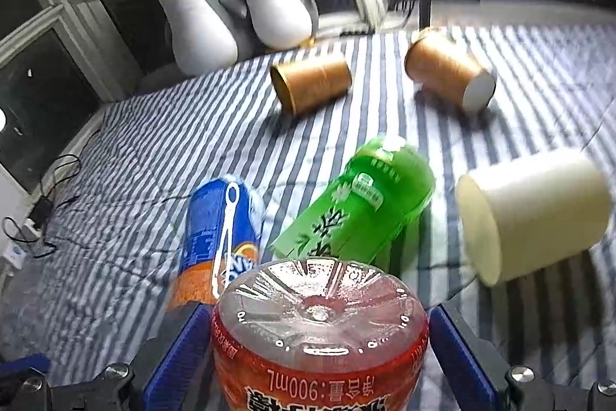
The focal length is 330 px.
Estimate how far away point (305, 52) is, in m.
0.522
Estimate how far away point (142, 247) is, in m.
0.343
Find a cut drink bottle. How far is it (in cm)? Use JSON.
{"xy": [317, 380], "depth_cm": 8.9}
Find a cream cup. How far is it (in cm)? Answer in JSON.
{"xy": [529, 220], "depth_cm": 15.7}
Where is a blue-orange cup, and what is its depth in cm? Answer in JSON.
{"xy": [218, 240], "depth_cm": 22.6}
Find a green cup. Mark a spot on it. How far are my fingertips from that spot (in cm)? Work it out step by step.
Where the fingertips would meet: at (320, 308), depth ≈ 12.9 cm
Green cup: at (359, 204), depth ≈ 21.0 cm
Forward = object depth - fingertip depth = 21.0 - 12.9 = 8.1 cm
Right of the fingertips ≈ 2.6 cm
Down from the fingertips ≈ -4.5 cm
Total distance = √(forward² + right² + down²) = √(8.1² + 2.6² + (-4.5)²) = 9.6 cm
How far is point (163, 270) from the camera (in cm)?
30.7
